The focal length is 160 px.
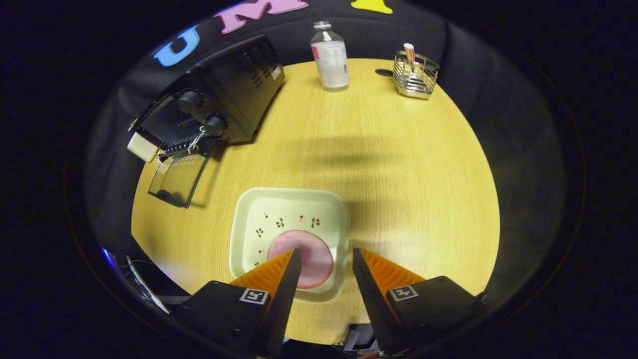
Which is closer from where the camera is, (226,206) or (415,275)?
(415,275)

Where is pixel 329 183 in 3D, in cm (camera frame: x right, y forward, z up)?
(0.7, 21.0, 0.4)

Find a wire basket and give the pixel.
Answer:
[414, 74]

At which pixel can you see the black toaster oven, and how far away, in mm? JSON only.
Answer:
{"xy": [235, 94], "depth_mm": 171}

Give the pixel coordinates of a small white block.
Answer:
(143, 145)

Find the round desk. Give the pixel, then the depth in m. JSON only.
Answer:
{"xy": [409, 164], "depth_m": 0.196}

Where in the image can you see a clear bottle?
(330, 56)

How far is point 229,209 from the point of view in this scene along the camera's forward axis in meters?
0.229

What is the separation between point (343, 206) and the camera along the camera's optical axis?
0.619 feet

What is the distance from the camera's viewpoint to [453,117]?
8.29 inches

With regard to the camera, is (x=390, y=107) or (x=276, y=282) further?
(x=390, y=107)

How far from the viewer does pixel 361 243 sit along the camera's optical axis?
17.7 cm

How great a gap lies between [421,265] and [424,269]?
1.0 centimetres

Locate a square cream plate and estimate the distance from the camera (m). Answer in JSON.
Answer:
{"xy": [258, 209], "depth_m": 0.213}

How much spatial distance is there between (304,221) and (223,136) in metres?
0.212

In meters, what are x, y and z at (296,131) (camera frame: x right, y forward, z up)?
(-0.045, 0.253, 0.102)

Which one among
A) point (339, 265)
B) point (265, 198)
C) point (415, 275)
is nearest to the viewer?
point (415, 275)

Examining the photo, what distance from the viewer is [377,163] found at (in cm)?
20.6

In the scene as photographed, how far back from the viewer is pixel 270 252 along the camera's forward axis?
0.181 meters

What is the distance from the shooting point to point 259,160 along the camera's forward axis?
0.818ft

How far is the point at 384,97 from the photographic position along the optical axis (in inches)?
9.93

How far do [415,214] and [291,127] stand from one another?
0.244 meters

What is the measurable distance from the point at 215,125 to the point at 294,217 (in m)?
0.189
